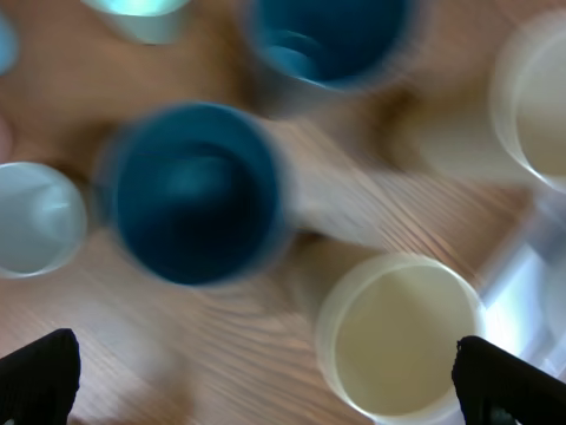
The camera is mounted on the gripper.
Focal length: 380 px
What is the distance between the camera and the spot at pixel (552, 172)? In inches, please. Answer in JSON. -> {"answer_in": 8.4}
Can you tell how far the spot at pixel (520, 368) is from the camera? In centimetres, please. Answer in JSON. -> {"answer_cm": 7.5}
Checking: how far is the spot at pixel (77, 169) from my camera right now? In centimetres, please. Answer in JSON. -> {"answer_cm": 32.8}
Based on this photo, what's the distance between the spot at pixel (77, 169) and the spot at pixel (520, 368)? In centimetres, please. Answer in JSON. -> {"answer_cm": 34.6}
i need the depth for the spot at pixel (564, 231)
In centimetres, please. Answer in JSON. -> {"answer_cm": 40.5}
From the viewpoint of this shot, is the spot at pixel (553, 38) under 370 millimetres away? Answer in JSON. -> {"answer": true}
